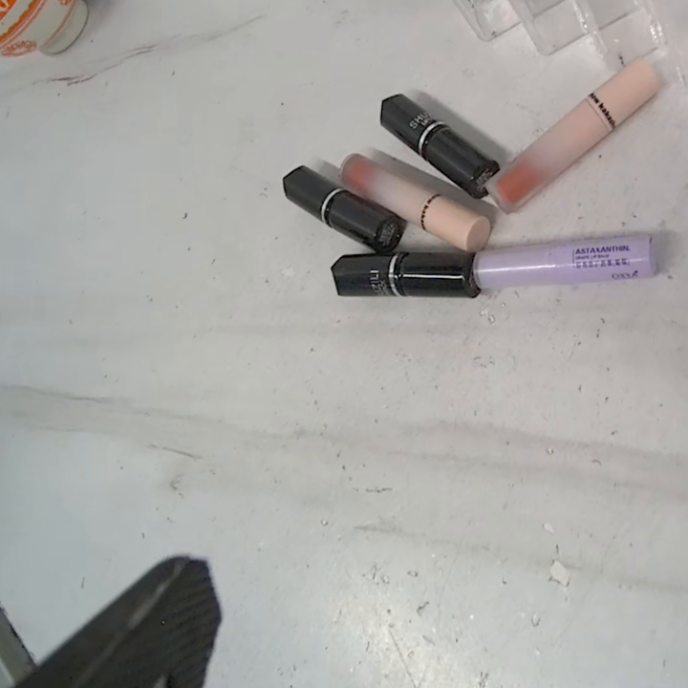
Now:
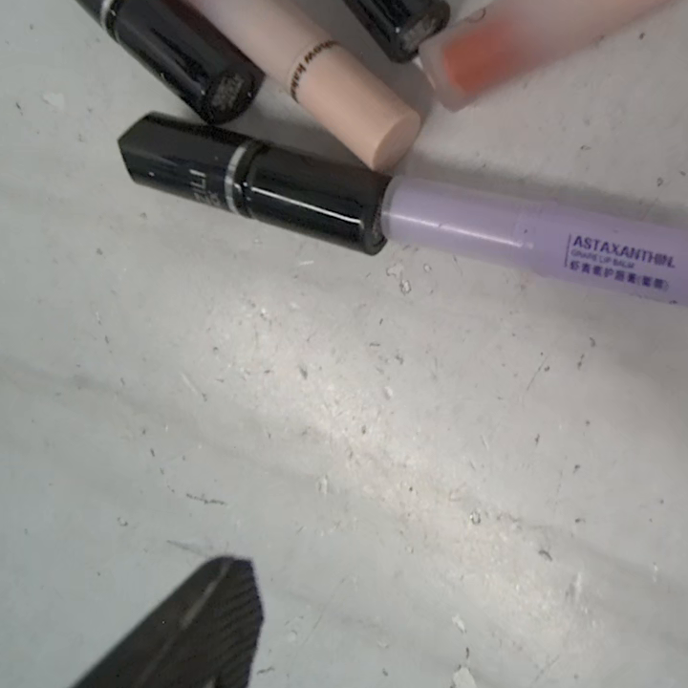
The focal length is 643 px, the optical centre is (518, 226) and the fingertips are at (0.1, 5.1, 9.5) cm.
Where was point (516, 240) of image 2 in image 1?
[548, 263]
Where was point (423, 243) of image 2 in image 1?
[499, 285]
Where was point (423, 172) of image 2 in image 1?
[495, 249]
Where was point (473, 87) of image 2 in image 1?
[515, 199]
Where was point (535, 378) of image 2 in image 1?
[573, 351]
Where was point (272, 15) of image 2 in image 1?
[409, 189]
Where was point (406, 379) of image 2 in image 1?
[497, 374]
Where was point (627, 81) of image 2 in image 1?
[596, 180]
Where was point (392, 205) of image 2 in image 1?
[479, 265]
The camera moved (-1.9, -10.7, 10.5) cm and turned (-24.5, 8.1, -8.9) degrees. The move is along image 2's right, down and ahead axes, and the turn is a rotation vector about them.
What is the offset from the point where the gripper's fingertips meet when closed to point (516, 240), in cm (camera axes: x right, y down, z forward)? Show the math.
Match in image 1: (548, 263)
Lens distortion: small
Corrected for the turn = (548, 263) rotated by (24.5, -8.1, 8.9) degrees = (471, -26)
Shift in y = -26 - 240 = -266 px
Pixels from centre = -26 - 226 = -252 px
Depth = (focal length * move down - pixels from centre * move ahead) / shift = (643 * (-10.7) - (-252) * 10.5) / (-266) = (-6880.1 - (-2646)) / (-266) = -4234.1 / (-266) = 15.9 cm
Right of the camera = (x - centre x) * depth / focal length = (516 - 518) * 15.9 / 643 = 0.0 cm
Down from the camera = (y - centre y) * depth / focal length = (240 - 226) * 15.9 / 643 = 0.3 cm
From the fingertips = (right, down, depth) - fingertips = (0.0, 0.3, 15.9) - (0.1, 5.1, 9.5) = (-0.1, -4.8, 6.4) cm
If I closed now, would that point be between the fingertips? no
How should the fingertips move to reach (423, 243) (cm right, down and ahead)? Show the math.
Match in image 1: (499, 285)
Lens distortion: small
Corrected for the turn = (499, 285) rotated by (24.5, -8.1, 8.9) degrees = (415, -11)
Shift in y = -11 - 243 = -254 px
Pixels from centre = -11 - 226 = -237 px
Depth = (focal length * move down - pixels from centre * move ahead) / shift = (643 * (-10.7) - (-237) * 10.5) / (-254) = (-6880.1 - (-2488.5)) / (-254) = -4391.6 / (-254) = 17.3 cm
Right of the camera = (x - centre x) * depth / focal length = (423 - 518) * 17.3 / 643 = -2.6 cm
Down from the camera = (y - centre y) * depth / focal length = (243 - 226) * 17.3 / 643 = 0.5 cm
From the fingertips = (right, down, depth) - fingertips = (-2.6, 0.5, 17.3) - (0.1, 5.1, 9.5) = (-2.7, -4.6, 7.8) cm
If I closed now, would that point be between the fingertips? no
